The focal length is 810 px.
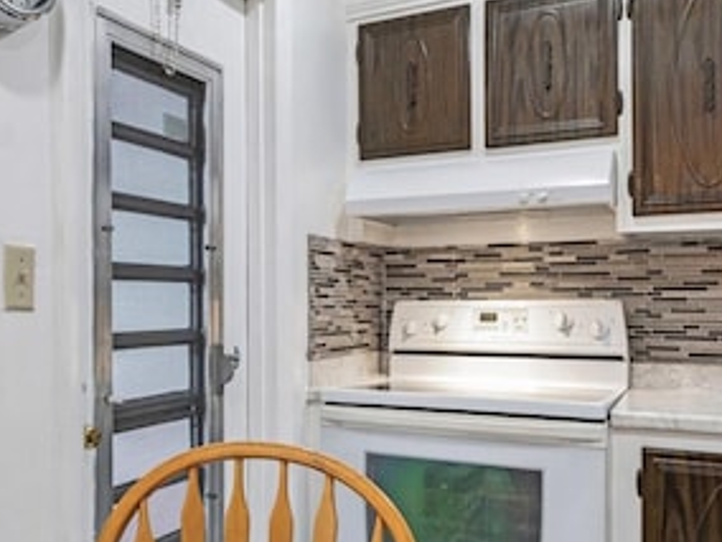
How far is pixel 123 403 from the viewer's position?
182 centimetres

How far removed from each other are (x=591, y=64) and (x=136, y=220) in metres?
1.49

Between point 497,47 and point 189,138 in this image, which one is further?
point 497,47

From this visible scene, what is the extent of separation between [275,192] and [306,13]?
2.11 ft

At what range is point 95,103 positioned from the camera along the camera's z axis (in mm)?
1759

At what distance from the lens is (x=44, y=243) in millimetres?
1430

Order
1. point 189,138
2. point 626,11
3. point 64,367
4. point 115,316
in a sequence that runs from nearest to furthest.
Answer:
point 64,367
point 115,316
point 189,138
point 626,11

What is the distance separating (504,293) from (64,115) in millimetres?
1854

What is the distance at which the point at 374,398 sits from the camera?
243 cm

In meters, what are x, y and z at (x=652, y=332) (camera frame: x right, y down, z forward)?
(0.93, 0.21, 2.80)

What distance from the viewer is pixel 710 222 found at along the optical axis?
2.48 m

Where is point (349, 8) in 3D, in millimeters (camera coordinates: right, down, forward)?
(-55, -899, 2872)

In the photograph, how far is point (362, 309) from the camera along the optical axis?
9.75ft

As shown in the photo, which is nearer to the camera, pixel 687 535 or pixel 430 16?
pixel 687 535

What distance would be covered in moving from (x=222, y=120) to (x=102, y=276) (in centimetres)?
69

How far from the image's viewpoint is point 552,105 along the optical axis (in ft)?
8.67

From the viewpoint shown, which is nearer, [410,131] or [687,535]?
[687,535]

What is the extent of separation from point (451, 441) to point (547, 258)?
87cm

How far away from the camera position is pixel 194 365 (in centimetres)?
211

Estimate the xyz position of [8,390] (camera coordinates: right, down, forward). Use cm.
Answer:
(-62, 21, 134)

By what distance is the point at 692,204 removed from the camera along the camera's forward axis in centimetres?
250

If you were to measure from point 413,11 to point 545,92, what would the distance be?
532mm

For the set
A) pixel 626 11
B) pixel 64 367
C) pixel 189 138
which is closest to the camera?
pixel 64 367
